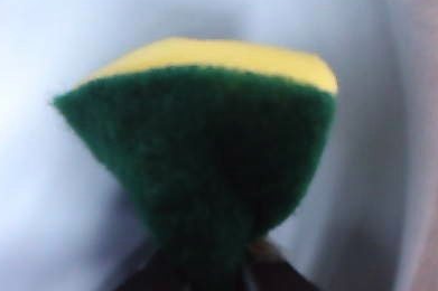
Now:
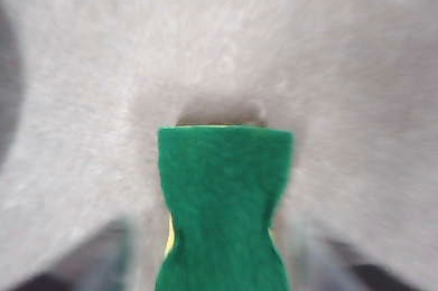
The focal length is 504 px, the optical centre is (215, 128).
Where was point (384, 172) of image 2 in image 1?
[428, 234]
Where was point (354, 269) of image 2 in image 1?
on the gripper
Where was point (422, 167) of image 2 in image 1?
out of view
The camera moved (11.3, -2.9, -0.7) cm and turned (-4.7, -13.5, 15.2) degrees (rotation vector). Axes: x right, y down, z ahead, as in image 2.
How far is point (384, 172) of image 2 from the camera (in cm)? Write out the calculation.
In image 1: (428, 234)
Lens distortion: small
With the camera's turn undone = (428, 234) rotated by (4.7, 13.5, -15.2) degrees = (601, 120)
Shift in x = 601 - 384 = 217 px
Pixels from centre = 601 - 215 = 386 px
Depth = (focal length * move right - pixels from centre * move ahead) / shift = (504 * 11.3 - 386 * (-0.7)) / 217 = (5695.2 - (-270.2)) / 217 = 5965.4 / 217 = 27.5 cm
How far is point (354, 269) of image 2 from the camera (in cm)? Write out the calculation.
In image 1: it moves with the camera, so can't triangulate
Depth by eye: about 10.0 cm
